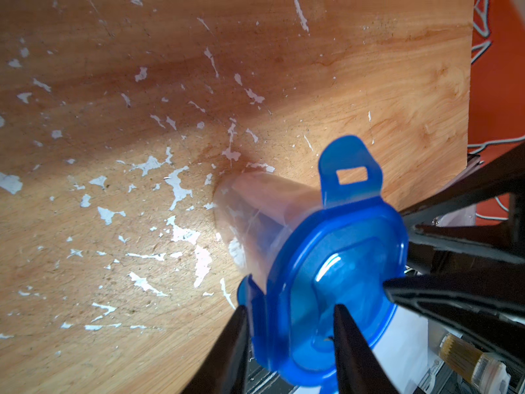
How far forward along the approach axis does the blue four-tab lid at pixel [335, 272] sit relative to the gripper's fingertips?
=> 1.3 centimetres
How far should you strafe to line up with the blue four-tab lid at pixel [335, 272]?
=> Right by 2.0 centimetres
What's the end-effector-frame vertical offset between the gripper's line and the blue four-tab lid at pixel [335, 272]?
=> Up by 1.0 centimetres
